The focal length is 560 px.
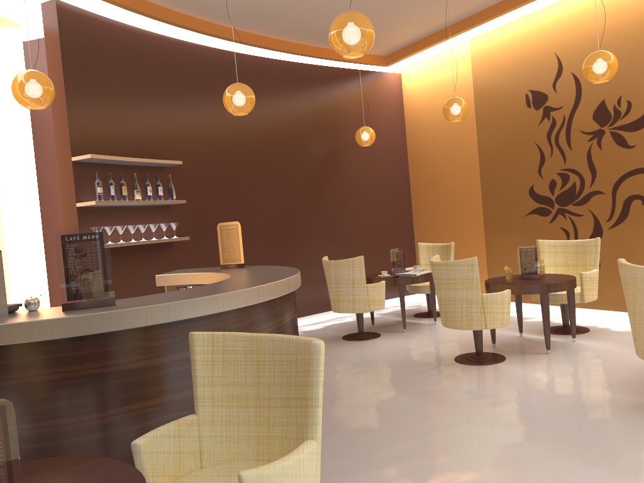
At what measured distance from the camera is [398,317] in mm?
7947

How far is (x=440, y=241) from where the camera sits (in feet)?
29.2

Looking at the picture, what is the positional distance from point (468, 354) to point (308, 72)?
4.82 metres

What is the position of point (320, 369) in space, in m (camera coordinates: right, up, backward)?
(-0.01, -0.45, -1.97)

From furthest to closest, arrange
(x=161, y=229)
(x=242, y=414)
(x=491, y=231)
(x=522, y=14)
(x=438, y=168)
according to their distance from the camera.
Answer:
(x=438, y=168) > (x=491, y=231) > (x=522, y=14) > (x=161, y=229) > (x=242, y=414)

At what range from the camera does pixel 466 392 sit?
173 inches

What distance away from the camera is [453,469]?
312cm

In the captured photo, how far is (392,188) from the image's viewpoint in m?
9.17

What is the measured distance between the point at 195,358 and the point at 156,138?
15.0ft

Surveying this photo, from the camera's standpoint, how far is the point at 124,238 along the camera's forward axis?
5.94 m

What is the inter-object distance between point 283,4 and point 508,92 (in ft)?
10.6

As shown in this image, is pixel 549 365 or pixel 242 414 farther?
pixel 549 365

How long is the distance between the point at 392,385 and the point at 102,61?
437cm

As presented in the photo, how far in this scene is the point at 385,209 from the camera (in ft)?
29.8

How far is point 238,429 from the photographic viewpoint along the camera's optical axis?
238cm

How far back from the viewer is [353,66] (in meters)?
8.90

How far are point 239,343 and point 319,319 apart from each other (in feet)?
19.7

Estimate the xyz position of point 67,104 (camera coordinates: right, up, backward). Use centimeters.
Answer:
(-246, 132, -539)

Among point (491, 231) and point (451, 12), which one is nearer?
point (451, 12)

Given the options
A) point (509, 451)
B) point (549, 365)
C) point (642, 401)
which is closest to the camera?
point (509, 451)

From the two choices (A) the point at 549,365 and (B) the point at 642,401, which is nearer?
(B) the point at 642,401

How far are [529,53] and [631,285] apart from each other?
4.54 metres

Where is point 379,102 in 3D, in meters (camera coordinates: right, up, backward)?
(0.93, 2.26, -9.05)
